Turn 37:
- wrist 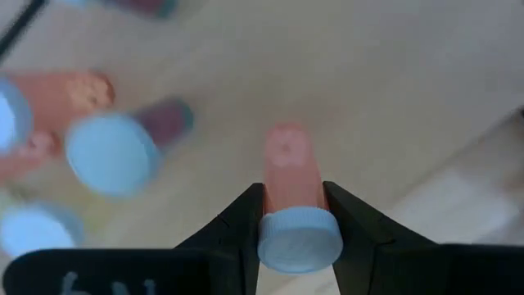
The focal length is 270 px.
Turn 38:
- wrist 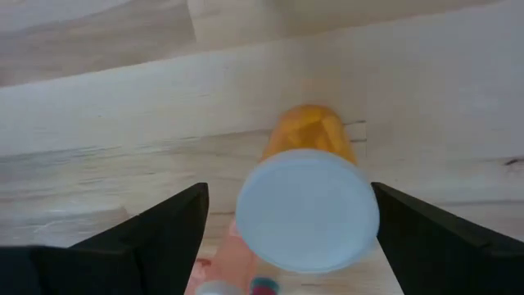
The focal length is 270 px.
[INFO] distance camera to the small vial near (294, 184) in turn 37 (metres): 0.093
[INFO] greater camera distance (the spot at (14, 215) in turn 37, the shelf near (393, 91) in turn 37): shelf near (393, 91) in turn 37
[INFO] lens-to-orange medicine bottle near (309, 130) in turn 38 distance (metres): 0.117
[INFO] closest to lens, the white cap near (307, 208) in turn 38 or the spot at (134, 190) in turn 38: white cap near (307, 208) in turn 38
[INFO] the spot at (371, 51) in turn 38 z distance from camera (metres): 0.115
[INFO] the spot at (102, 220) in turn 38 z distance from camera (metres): 0.198
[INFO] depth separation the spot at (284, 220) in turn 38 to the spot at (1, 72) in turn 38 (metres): 0.078
